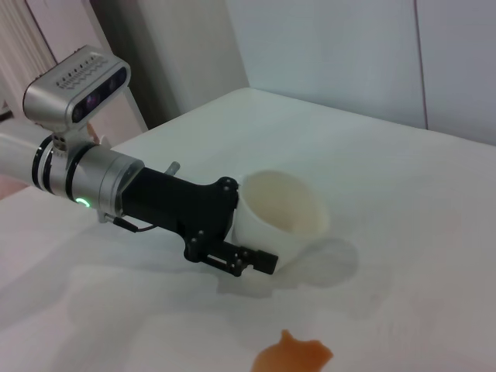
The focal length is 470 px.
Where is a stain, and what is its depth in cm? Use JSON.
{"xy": [291, 356], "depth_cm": 35.7}
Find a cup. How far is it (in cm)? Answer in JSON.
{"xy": [281, 218], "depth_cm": 42.8}
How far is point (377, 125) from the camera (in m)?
0.643
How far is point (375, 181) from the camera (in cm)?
53.0
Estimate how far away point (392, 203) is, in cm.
48.7
